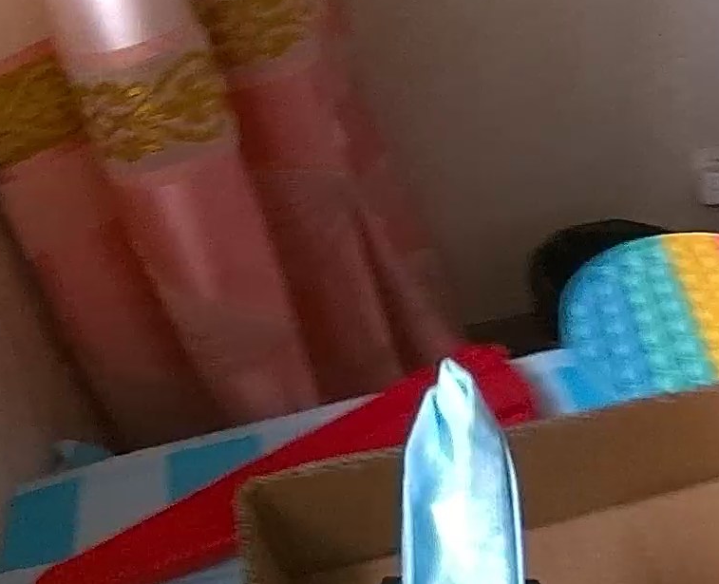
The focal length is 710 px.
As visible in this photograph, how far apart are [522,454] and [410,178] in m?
0.816

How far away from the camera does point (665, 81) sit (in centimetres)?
99.4

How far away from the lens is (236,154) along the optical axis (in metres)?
0.395

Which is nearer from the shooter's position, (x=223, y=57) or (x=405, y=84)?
(x=223, y=57)

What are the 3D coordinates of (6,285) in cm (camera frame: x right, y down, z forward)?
(-24.6, -1.4, 45.1)

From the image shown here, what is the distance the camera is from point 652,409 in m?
0.256

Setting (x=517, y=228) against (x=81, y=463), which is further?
(x=517, y=228)

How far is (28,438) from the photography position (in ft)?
1.402

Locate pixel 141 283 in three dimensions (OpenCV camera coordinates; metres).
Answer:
(-0.152, -0.010, 0.481)

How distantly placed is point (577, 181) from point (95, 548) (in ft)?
3.098

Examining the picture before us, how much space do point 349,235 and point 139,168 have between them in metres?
0.220

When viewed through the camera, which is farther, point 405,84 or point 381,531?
point 405,84

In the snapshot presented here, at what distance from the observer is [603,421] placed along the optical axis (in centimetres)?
25.7

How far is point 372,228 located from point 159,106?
1.195 feet

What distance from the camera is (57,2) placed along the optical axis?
1.069ft

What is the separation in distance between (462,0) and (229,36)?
0.578 metres

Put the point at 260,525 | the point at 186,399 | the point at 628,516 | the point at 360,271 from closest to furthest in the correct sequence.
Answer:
the point at 260,525
the point at 628,516
the point at 186,399
the point at 360,271

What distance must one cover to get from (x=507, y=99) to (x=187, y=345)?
2.312 feet

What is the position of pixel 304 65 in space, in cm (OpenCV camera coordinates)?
(-4.0, -15.4, 46.5)

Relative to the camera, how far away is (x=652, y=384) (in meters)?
0.342

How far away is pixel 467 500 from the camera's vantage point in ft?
0.432

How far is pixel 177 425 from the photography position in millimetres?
545

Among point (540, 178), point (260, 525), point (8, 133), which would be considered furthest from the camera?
point (540, 178)
